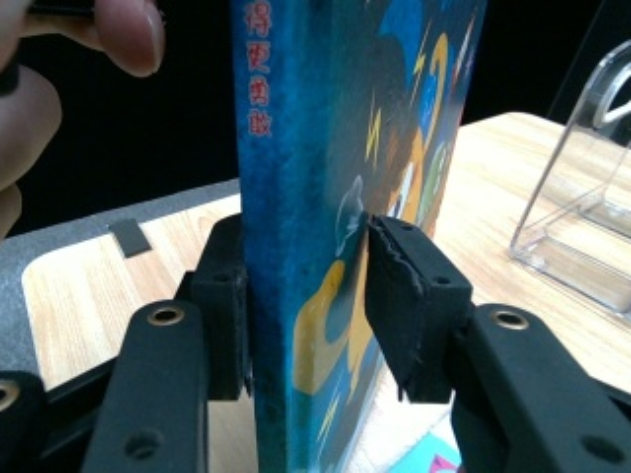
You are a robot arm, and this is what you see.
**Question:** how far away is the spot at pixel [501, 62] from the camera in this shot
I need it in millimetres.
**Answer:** approximately 1334 millimetres

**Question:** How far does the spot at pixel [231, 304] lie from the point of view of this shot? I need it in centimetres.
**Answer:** approximately 7.2 centimetres

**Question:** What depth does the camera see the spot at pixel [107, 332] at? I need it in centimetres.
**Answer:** approximately 25.5 centimetres

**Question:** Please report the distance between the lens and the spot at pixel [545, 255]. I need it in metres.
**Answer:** approximately 0.336 metres

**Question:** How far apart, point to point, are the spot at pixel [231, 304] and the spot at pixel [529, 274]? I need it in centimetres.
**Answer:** approximately 30.0 centimetres

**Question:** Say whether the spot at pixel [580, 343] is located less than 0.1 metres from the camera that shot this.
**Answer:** no

